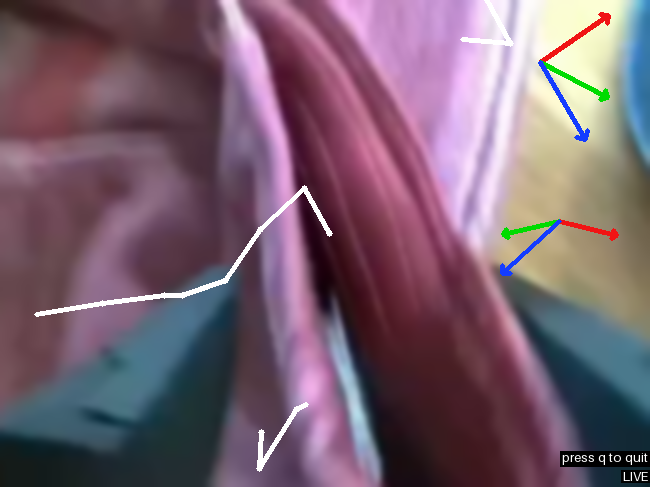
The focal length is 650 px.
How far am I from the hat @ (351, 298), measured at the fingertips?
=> about 0.5 cm
